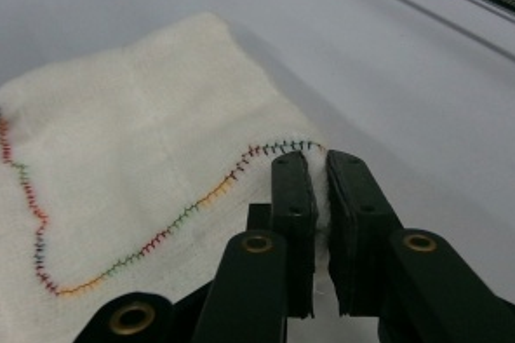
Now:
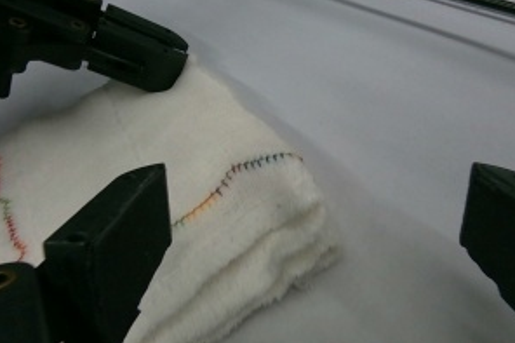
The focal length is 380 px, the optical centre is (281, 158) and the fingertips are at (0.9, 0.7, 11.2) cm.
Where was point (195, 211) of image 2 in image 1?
[210, 196]
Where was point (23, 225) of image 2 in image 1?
[43, 193]
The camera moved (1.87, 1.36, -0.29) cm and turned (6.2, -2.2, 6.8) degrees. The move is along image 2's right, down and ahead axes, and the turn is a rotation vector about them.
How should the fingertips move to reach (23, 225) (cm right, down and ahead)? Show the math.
Match in image 1: (43, 193)
Lens distortion: small
Corrected for the turn = (43, 193) rotated by (-6.2, 2.2, -6.8) degrees = (67, 261)
Shift in x = 67 - 23 = 44 px
Pixels from centre = 67 - 281 = -214 px
Depth = (focal length * move right - pixels from centre * move ahead) / shift = (380 * 1.87 - (-214) * (-0.29)) / 44 = (710.6 - 62.06) / 44 = 648.54 / 44 = 14.7 cm
Right of the camera: about -10.1 cm
Down from the camera: about 2.7 cm
From the fingertips = (right, down, depth) - fingertips = (-10.1, 2.7, 14.7) - (0.9, 0.7, 11.2) = (-11.0, 2.0, 3.5) cm
Is that point where the fingertips would close? no
